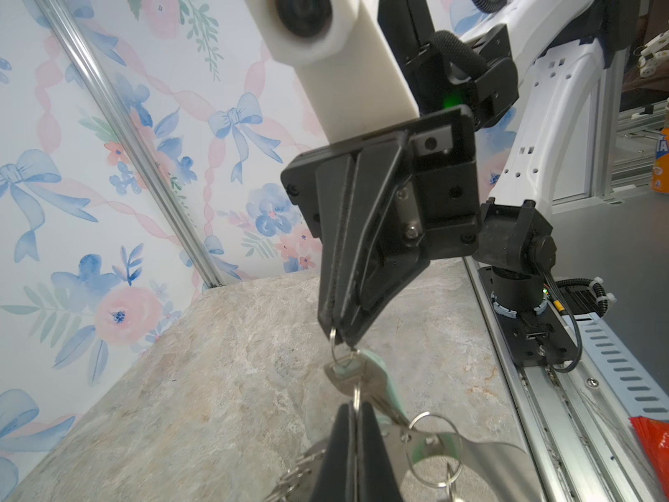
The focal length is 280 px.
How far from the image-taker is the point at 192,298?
0.822 meters

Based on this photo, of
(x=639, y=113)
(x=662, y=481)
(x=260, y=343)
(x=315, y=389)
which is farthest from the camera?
(x=639, y=113)

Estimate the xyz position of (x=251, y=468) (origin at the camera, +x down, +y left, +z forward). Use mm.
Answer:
(238, 95, 332)

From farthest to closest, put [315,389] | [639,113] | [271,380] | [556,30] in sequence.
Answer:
[639,113] > [271,380] > [315,389] > [556,30]

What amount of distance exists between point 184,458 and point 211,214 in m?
0.556

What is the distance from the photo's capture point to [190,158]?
0.730 meters

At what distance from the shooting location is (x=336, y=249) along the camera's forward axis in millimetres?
105

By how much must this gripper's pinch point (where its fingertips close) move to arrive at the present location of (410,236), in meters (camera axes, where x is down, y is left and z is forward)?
(-0.059, -0.031, 0.044)

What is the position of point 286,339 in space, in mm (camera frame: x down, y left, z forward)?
(149, 85, 511)

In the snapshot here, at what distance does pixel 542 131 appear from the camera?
31.3 cm

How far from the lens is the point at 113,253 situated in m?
0.666

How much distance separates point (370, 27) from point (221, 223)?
0.762 m

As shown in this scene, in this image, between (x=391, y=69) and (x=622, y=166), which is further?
(x=622, y=166)

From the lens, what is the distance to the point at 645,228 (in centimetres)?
41.6

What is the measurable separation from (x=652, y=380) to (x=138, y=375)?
78.3 centimetres

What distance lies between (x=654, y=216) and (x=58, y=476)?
39.58 inches

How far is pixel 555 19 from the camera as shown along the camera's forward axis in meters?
0.274

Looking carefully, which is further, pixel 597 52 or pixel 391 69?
pixel 597 52

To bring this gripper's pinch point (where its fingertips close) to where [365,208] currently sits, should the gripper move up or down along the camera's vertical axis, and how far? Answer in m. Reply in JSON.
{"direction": "up", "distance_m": 0.067}

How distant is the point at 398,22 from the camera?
17.3 centimetres

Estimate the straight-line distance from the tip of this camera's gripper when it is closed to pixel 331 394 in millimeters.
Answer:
312

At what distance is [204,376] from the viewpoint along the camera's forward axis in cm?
50.5

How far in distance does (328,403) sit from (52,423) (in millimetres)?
515

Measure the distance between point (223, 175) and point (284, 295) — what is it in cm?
33.1

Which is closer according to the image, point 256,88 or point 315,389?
point 315,389

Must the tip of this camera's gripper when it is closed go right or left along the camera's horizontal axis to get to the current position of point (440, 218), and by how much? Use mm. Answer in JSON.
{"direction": "right", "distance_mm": 49}

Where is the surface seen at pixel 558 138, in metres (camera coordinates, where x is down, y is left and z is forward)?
(-0.122, -0.259, 0.307)
